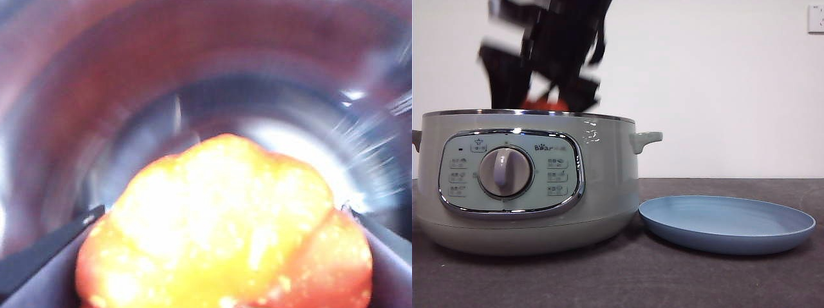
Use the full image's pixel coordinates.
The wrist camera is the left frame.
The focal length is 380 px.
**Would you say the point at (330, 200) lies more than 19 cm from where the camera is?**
No

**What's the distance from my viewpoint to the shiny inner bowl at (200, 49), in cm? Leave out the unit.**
16.8

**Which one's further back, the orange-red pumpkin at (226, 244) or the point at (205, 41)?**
point at (205, 41)

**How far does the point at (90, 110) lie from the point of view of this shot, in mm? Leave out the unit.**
160

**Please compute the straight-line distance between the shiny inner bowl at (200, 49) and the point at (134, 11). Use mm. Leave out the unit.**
33

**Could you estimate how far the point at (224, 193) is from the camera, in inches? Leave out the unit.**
3.5

